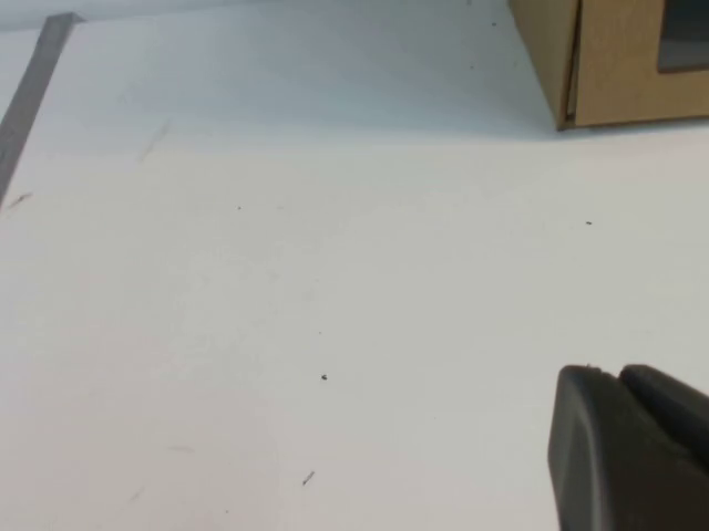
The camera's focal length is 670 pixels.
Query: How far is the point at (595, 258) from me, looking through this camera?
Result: around 14 in
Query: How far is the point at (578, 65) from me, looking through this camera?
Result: around 16 in
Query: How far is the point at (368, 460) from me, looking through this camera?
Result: around 11 in
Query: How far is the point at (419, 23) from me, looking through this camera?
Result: around 24 in
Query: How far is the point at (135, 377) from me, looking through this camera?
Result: around 13 in
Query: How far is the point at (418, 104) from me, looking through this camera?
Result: around 19 in
